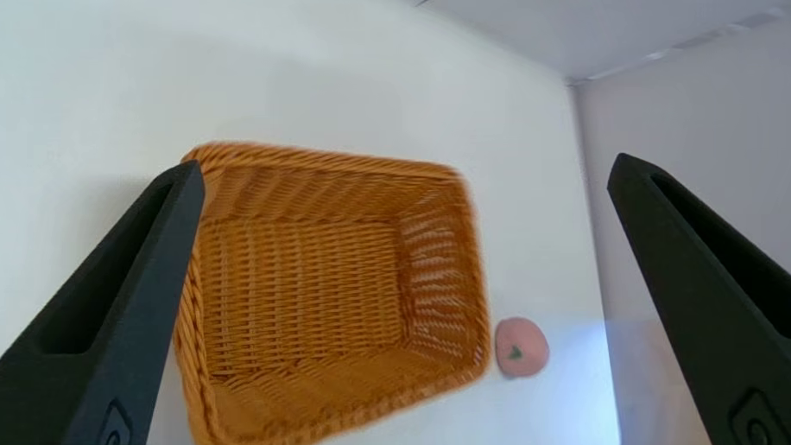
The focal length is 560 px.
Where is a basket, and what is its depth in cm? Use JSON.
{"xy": [332, 328], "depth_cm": 49.3}
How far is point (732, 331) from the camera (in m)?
0.08
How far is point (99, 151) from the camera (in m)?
0.40
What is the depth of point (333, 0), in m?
0.60
